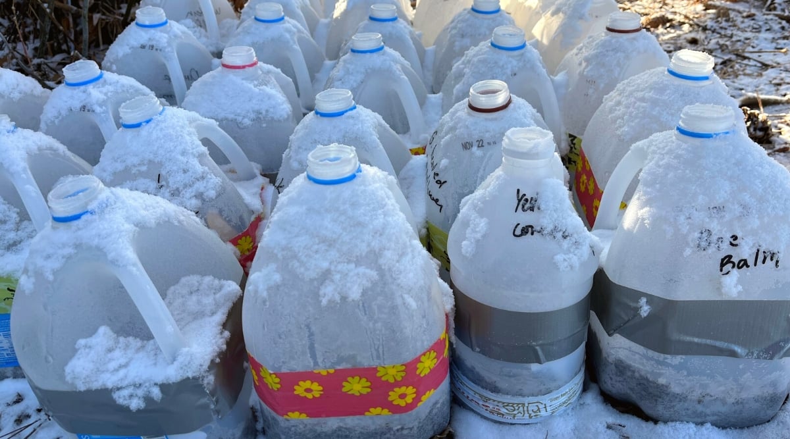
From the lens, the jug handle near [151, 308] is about 25.8 inches away.
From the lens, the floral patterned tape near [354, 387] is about 27.1 inches away.
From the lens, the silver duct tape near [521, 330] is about 28.1 inches away.
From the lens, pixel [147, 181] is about 32.2 inches away.
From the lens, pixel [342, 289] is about 25.6 inches away.
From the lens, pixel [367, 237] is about 25.6 inches away.
